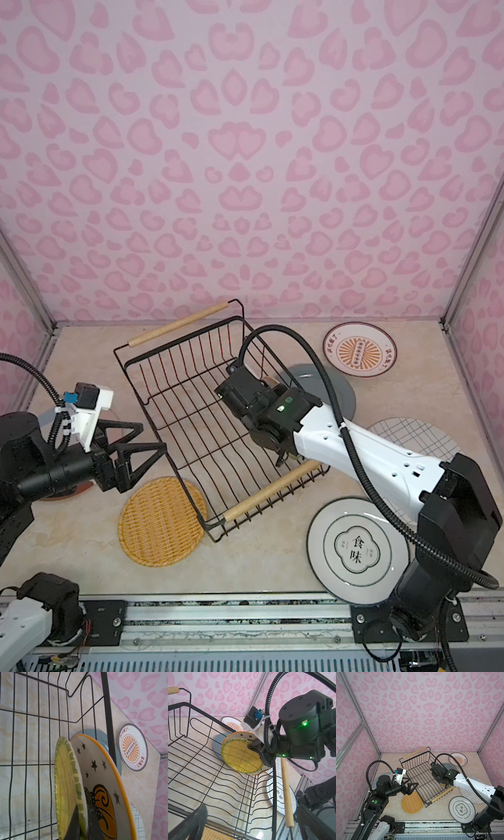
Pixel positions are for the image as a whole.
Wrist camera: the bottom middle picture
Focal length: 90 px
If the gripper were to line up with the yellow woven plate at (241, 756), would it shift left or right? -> left
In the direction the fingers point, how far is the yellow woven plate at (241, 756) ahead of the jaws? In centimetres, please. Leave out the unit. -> 28.0
